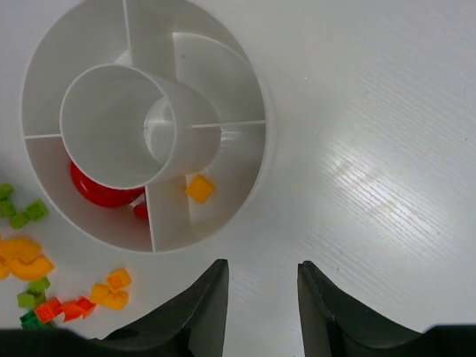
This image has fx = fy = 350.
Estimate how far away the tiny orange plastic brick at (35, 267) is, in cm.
32.6
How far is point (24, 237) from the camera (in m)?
0.32
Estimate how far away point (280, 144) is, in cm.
28.2
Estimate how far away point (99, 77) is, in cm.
17.8
